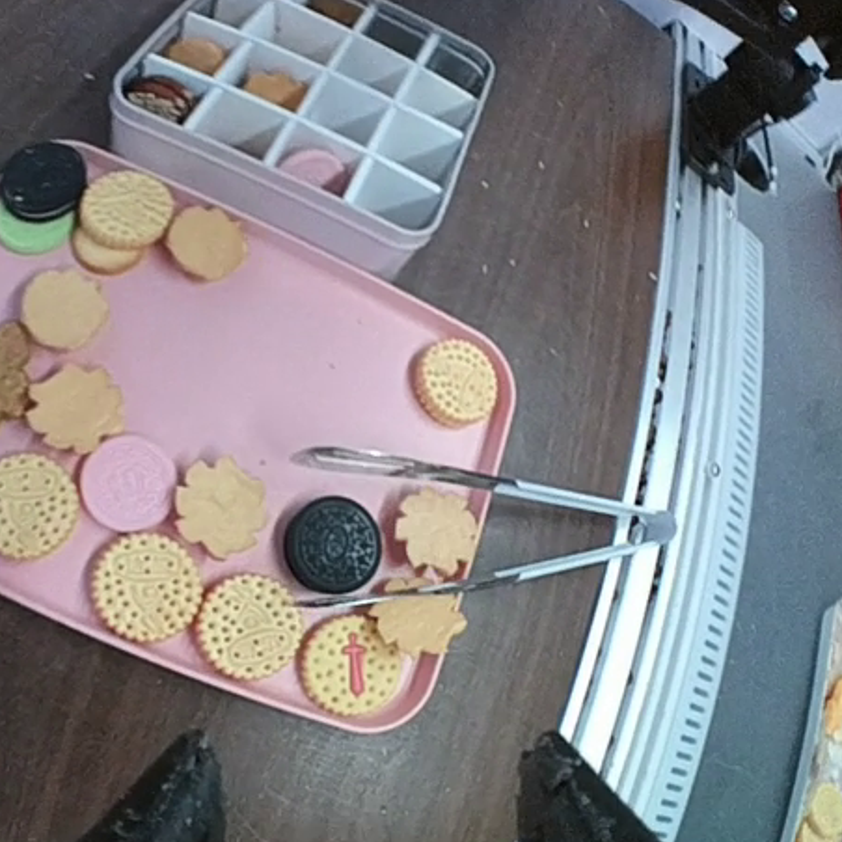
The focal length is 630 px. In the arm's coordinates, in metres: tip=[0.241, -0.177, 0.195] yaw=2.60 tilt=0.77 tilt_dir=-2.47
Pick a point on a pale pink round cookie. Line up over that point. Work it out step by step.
Pale pink round cookie: pixel (127, 477)
Where the gripper would land: (240, 671)
Offset right in the picture ≈ -0.054 m
Offset up in the picture ≈ 0.083 m
Picture right, in the arm's axes = (cos(yaw), sin(yaw)) = (cos(2.60), sin(2.60)) = (-0.857, 0.516)
Picture up, in the arm's axes = (-sin(yaw), cos(yaw)) = (-0.516, -0.857)
Move = offset right * picture right + offset up * picture up = -0.054 * (-0.857, 0.516) + 0.083 * (-0.516, -0.857) = (0.003, -0.099) m
New position = tip + move = (0.241, -0.177) + (0.003, -0.099) = (0.244, -0.276) m
Length of the move = sqrt(0.003^2 + (-0.099)^2) = 0.099 m
Already lined up (within 0.02 m)? 0.099 >= 0.02, so no
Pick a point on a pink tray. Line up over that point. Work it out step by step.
Pink tray: pixel (267, 364)
Where the gripper would land: (240, 671)
Offset right in the picture ≈ 0.008 m
Offset up in the picture ≈ 0.147 m
Picture right, in the arm's axes = (cos(yaw), sin(yaw)) = (cos(2.60), sin(2.60)) = (-0.857, 0.516)
Picture up, in the arm's axes = (-sin(yaw), cos(yaw)) = (-0.516, -0.857)
Move = offset right * picture right + offset up * picture up = 0.008 * (-0.857, 0.516) + 0.147 * (-0.516, -0.857) = (-0.083, -0.122) m
New position = tip + move = (0.241, -0.177) + (-0.083, -0.122) = (0.158, -0.299) m
Length of the move = sqrt((-0.083)^2 + (-0.122)^2) = 0.148 m
Already lined up (within 0.02 m)? 0.148 >= 0.02, so no
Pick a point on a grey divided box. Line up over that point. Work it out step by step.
Grey divided box: pixel (392, 103)
Where the gripper would land: (240, 671)
Offset right in the picture ≈ 0.058 m
Offset up in the picture ≈ 0.295 m
Picture right, in the arm's axes = (cos(yaw), sin(yaw)) = (cos(2.60), sin(2.60)) = (-0.857, 0.516)
Picture up, in the arm's axes = (-sin(yaw), cos(yaw)) = (-0.516, -0.857)
Move = offset right * picture right + offset up * picture up = 0.058 * (-0.857, 0.516) + 0.295 * (-0.516, -0.857) = (-0.202, -0.223) m
New position = tip + move = (0.241, -0.177) + (-0.202, -0.223) = (0.039, -0.400) m
Length of the move = sqrt((-0.202)^2 + (-0.223)^2) = 0.301 m
Already lined up (within 0.02 m)? 0.301 >= 0.02, so no
